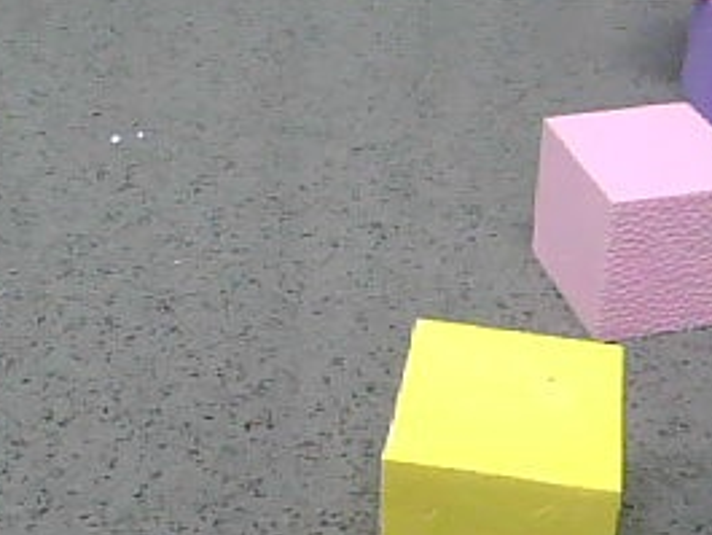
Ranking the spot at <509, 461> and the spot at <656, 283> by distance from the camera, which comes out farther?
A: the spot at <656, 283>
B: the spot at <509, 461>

A

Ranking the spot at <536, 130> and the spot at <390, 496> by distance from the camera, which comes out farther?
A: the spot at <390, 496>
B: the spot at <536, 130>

B

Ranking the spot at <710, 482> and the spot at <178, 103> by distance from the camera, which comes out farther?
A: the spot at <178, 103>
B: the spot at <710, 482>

A

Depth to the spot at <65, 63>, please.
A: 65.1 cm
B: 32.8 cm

A

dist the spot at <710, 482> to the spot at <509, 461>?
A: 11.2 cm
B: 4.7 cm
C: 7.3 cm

A

